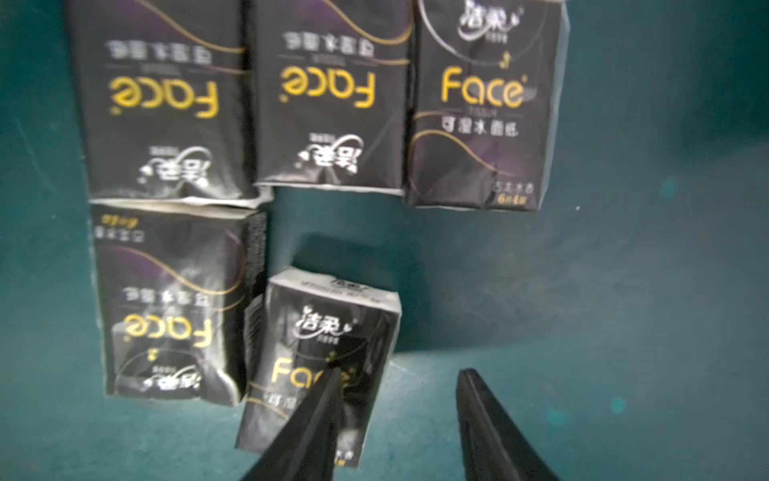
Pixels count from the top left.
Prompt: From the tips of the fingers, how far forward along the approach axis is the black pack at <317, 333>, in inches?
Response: Still 0.3 inches.

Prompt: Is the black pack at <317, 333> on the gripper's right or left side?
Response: Left, judging by the image.

